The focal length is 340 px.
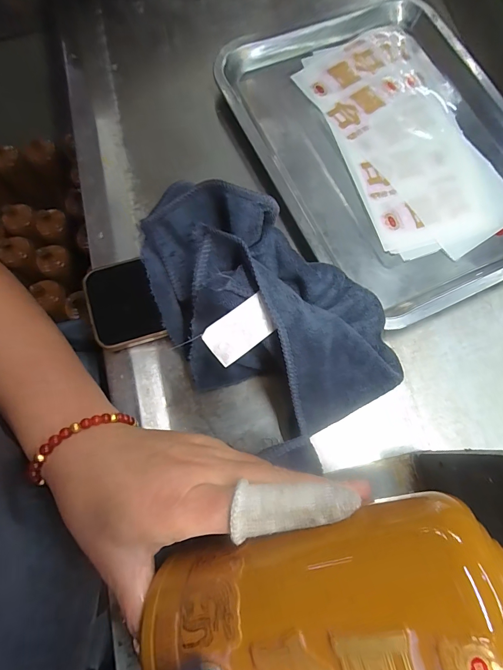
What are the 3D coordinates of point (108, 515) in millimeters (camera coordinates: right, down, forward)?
(-69, 91, 167)

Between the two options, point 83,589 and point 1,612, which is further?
point 83,589

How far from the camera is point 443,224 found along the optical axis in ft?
1.070

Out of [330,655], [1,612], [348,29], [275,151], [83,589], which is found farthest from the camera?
[348,29]

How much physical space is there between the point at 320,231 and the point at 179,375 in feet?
0.625

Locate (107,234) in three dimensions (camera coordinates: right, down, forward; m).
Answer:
(-0.130, -0.091, 0.347)

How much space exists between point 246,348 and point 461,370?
0.199m

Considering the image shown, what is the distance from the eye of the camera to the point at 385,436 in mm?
269

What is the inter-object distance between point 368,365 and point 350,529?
5.18 inches

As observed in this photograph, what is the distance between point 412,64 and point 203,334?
41.8 centimetres

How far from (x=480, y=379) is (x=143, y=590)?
0.971 feet

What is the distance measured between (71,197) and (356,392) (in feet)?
3.219

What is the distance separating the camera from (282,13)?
47.8 centimetres

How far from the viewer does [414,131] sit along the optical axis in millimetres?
363

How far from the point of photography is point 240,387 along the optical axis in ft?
0.945

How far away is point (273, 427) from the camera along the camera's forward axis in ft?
0.900

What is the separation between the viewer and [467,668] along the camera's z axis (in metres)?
0.096

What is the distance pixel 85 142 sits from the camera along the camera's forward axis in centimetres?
38.5

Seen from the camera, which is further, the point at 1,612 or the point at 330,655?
the point at 1,612

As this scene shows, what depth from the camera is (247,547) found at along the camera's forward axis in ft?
0.514

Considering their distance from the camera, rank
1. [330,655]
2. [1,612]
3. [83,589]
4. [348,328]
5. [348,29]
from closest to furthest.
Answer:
[330,655] → [1,612] → [83,589] → [348,328] → [348,29]

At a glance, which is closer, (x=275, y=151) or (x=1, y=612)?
(x=1, y=612)

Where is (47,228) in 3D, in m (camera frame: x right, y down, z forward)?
(-0.494, -0.255, 0.938)
